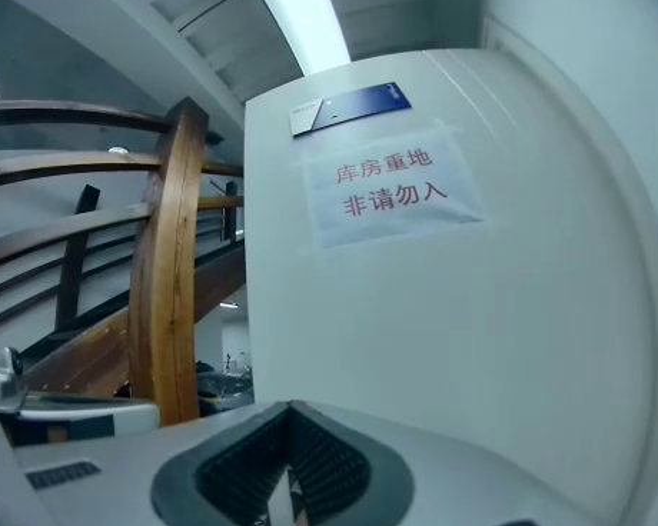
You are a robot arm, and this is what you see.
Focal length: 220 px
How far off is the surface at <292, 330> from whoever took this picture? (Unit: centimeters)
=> 35.4 cm
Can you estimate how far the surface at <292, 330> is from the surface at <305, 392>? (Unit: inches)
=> 4.2 in
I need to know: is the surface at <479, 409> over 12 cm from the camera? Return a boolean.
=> true
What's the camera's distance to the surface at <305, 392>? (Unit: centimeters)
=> 31.9 cm
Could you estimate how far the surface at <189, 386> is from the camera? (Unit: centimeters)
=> 46.8 cm
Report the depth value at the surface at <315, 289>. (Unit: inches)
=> 14.4 in
